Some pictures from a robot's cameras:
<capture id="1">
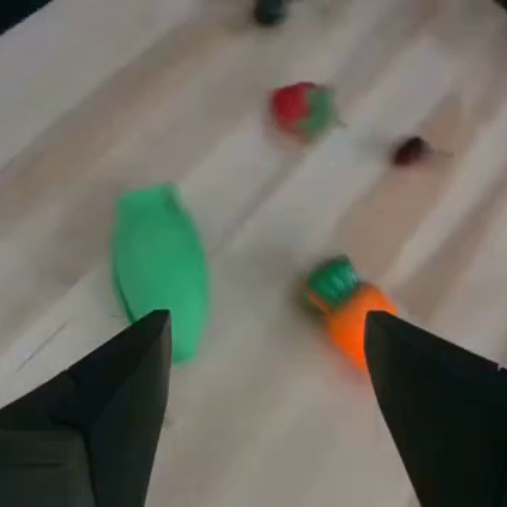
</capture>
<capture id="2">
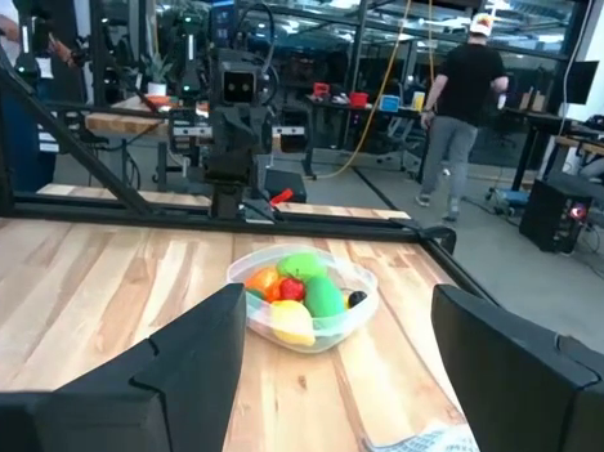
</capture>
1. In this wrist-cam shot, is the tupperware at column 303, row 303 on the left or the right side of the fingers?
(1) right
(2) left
(2)
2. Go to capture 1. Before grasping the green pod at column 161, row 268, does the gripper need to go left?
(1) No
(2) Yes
(2)
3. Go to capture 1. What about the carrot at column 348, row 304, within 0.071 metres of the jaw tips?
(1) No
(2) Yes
(1)
